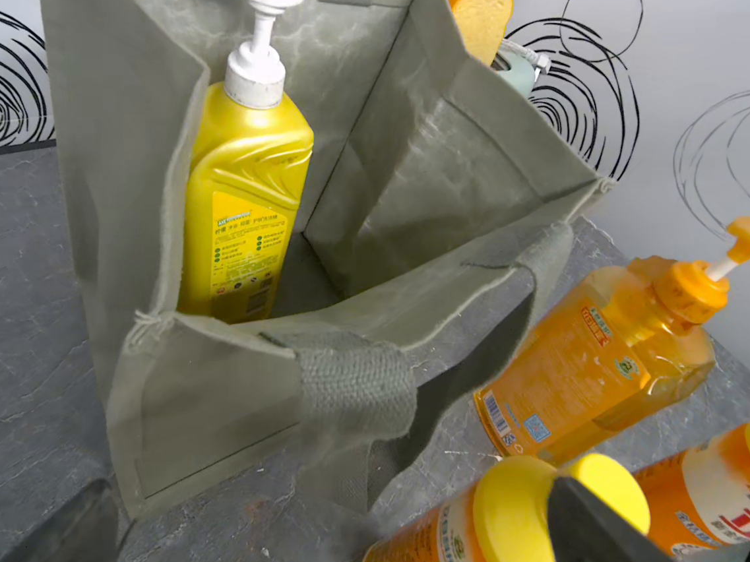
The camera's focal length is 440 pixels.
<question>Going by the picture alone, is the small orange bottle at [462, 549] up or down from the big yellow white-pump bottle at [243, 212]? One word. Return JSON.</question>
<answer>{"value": "down"}</answer>
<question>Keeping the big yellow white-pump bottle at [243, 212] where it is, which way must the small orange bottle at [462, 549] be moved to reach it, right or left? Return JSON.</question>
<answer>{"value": "left"}</answer>
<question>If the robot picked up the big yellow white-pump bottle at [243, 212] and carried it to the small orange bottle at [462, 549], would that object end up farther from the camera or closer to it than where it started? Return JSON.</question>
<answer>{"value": "closer"}</answer>
